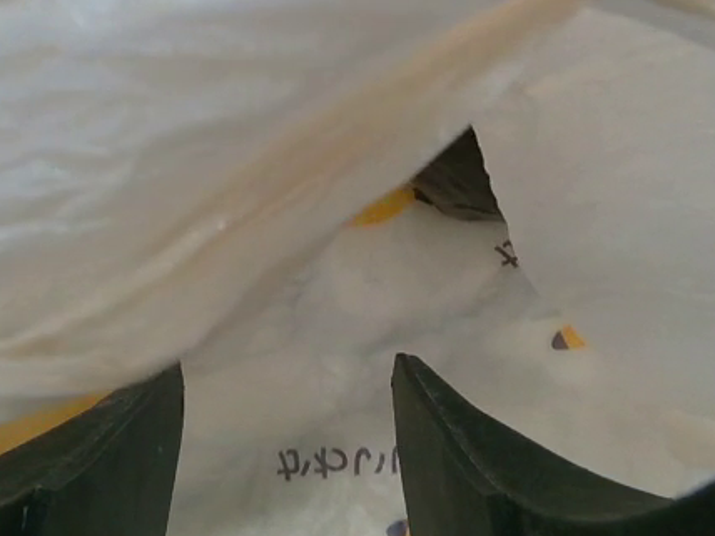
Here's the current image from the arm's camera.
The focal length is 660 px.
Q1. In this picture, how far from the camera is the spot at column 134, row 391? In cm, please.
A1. 11.9 centimeters

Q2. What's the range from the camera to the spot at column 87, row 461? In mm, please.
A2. 86 millimeters

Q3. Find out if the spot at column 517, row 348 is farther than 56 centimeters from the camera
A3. Nope

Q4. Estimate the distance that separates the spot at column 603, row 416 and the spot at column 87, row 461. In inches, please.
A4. 7.5 inches

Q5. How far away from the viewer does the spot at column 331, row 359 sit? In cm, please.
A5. 21.6 centimeters

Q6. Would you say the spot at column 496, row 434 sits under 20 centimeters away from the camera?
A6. Yep

